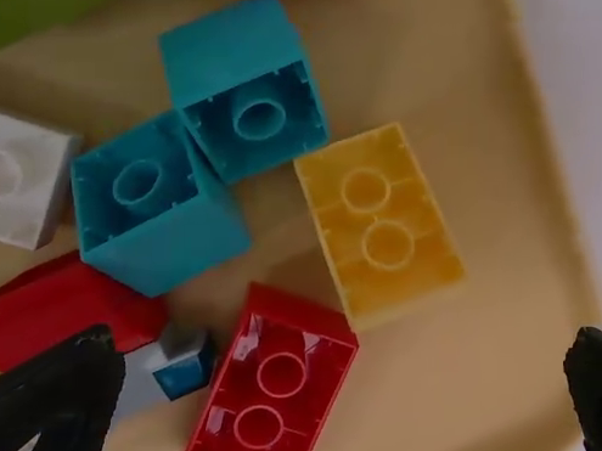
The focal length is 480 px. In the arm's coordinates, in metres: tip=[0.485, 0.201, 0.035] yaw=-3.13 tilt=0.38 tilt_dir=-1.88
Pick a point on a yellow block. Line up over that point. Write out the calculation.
Yellow block: pixel (381, 231)
Where the gripper would land: (320, 276)
Offset right in the image ≈ 0.014 m
Offset up in the image ≈ 0.018 m
Image right, in the arm's axes = (cos(yaw), sin(yaw)) = (cos(-3.13), sin(-3.13)) = (-1.000, -0.012)
Image up, in the arm's axes = (-sin(yaw), cos(yaw)) = (0.012, -1.000)
Move = offset right * image right + offset up * image up = 0.014 * (-1.000, -0.012) + 0.018 * (0.012, -1.000) = (-0.014, -0.018) m
Goal = tip + move = (0.485, 0.201) + (-0.014, -0.018) = (0.471, 0.183) m
Length of the move = sqrt((-0.014)^2 + (-0.018)^2) = 0.023 m
Lined up to begin with (within 0.02 m)? 0.023 >= 0.02, so no
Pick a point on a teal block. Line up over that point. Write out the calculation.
Teal block: pixel (234, 55)
Where the gripper would land: (320, 276)
Offset right in the image ≈ -0.022 m
Offset up in the image ≈ 0.062 m
Image right, in the arm's axes = (cos(yaw), sin(yaw)) = (cos(-3.13), sin(-3.13)) = (-1.000, -0.012)
Image up, in the arm's axes = (-sin(yaw), cos(yaw)) = (0.012, -1.000)
Move = offset right * image right + offset up * image up = -0.022 * (-1.000, -0.012) + 0.062 * (0.012, -1.000) = (0.023, -0.062) m
Goal = tip + move = (0.485, 0.201) + (0.023, -0.062) = (0.508, 0.139) m
Length of the move = sqrt(0.023^2 + (-0.062)^2) = 0.066 m
Lined up to begin with (within 0.02 m)? 0.066 >= 0.02, so no
